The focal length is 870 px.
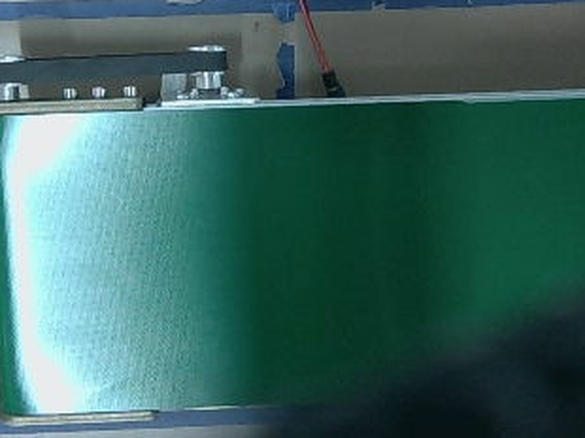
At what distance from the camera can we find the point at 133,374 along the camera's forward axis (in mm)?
437

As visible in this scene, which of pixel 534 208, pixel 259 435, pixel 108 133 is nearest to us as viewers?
pixel 108 133

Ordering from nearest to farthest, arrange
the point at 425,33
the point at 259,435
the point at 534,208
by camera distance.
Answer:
the point at 534,208, the point at 425,33, the point at 259,435

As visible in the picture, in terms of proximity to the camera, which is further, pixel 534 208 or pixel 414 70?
pixel 414 70

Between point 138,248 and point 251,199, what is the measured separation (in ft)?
0.197

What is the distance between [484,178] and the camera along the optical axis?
0.431 m

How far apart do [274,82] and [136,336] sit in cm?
15.7

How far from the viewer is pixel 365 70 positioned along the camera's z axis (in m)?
0.484

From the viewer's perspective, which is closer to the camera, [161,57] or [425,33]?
[161,57]

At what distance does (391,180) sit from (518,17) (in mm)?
134

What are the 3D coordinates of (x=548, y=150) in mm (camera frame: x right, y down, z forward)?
(123, -34, 430)

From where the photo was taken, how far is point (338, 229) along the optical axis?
0.430 meters

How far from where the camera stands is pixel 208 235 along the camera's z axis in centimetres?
42.5

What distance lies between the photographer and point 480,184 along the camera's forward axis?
431 millimetres

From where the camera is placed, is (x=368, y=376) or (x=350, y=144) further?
(x=368, y=376)

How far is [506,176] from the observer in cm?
43.2

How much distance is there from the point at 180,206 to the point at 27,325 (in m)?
0.095

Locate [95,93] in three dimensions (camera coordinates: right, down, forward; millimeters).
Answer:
(-95, -60, 412)

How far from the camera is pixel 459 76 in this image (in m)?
0.490

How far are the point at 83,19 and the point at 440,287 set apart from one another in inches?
9.25

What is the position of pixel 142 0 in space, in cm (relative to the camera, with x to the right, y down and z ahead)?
(-8.1, -11.8, 46.4)

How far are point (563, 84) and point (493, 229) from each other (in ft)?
0.373

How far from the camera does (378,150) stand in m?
0.423
